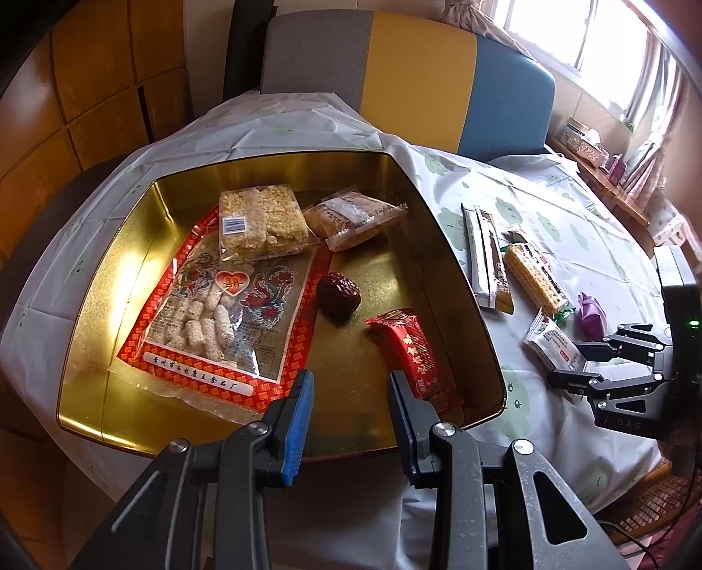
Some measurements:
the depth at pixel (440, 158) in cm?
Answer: about 37.7 centimeters
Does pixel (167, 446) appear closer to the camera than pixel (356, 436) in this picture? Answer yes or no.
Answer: yes
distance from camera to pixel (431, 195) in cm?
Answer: about 30.1 centimeters
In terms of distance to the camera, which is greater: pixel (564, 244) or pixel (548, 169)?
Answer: pixel (548, 169)
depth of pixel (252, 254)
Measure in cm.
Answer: about 19.9 centimeters
